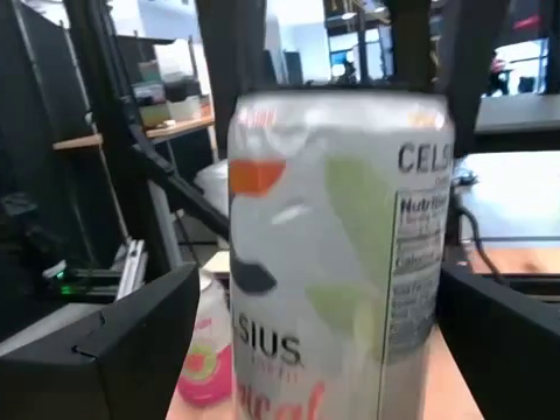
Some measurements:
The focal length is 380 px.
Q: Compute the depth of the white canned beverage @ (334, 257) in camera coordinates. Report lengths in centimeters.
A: Around 8.0 centimeters.
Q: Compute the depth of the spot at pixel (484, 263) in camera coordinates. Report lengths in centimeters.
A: Around 51.8 centimeters.
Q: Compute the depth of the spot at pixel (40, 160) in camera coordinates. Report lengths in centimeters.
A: Around 206.3 centimeters.
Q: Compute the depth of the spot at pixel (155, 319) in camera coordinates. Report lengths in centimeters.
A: Around 7.9 centimeters.
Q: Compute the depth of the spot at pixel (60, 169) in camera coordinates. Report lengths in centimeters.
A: Around 218.9 centimeters.
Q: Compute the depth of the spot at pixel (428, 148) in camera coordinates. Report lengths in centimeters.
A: Around 7.8 centimeters.
